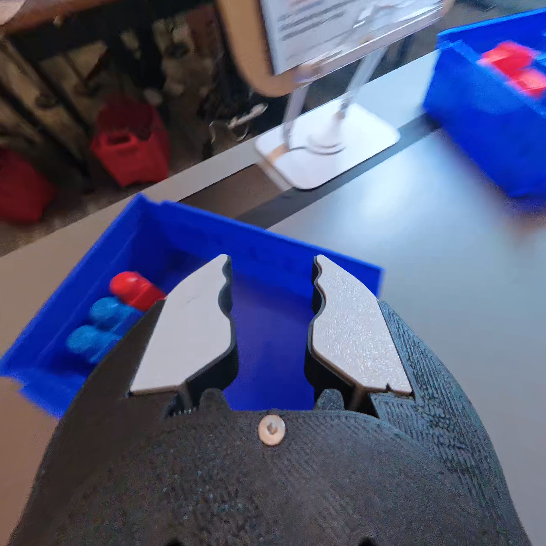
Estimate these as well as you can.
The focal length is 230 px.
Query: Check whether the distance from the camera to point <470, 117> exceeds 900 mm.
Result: no
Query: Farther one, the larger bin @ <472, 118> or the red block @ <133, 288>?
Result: the larger bin
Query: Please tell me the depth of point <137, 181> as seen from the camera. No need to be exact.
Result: 1403 mm
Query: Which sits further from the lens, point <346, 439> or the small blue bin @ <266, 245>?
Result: the small blue bin @ <266, 245>
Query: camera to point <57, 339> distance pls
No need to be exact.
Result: 229 mm
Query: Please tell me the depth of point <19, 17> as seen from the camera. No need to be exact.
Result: 808 mm
